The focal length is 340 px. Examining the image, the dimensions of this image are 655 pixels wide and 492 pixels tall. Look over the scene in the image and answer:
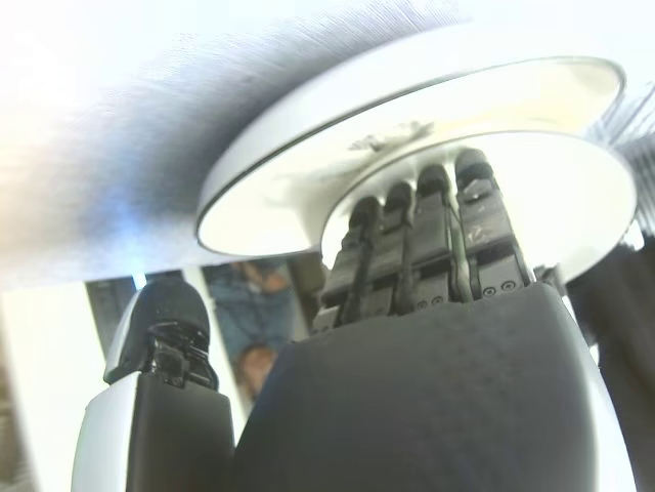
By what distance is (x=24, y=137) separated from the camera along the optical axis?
0.09 meters

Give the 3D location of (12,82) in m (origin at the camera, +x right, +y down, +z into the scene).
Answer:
(-0.076, -0.040, 0.073)

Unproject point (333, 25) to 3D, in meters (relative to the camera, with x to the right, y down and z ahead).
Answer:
(-0.005, -0.067, 0.095)

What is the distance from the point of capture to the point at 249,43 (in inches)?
3.55

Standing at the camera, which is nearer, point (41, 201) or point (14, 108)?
point (14, 108)

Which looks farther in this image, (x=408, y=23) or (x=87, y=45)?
(x=408, y=23)

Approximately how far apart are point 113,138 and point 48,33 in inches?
1.68

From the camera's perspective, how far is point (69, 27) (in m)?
0.07

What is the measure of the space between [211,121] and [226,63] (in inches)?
1.09

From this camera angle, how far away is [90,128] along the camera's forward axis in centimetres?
9.8

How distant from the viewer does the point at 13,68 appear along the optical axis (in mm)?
70

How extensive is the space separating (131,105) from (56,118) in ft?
0.06

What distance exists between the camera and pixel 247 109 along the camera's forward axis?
0.386 ft

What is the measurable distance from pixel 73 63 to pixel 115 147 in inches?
1.53

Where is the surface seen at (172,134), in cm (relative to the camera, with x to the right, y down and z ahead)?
(-6.1, -4.4, 11.6)

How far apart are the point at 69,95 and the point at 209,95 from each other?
36 millimetres

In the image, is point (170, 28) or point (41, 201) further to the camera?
point (41, 201)

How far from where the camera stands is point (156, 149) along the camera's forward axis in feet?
0.39

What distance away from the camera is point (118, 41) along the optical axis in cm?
7.5

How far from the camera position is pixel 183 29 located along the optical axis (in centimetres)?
7.8
